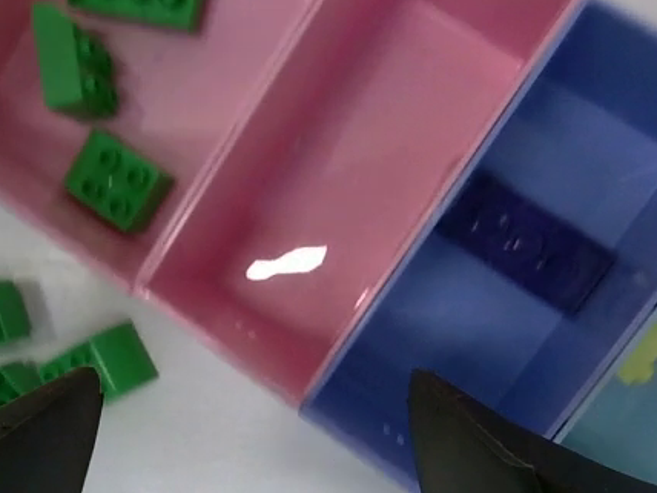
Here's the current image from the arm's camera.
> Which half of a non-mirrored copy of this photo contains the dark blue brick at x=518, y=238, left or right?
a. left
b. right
b. right
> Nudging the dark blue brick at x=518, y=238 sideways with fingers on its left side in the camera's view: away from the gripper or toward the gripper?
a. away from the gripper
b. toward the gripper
a. away from the gripper
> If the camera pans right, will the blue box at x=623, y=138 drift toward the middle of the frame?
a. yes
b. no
a. yes
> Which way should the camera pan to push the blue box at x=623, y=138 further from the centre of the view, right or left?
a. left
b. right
a. left
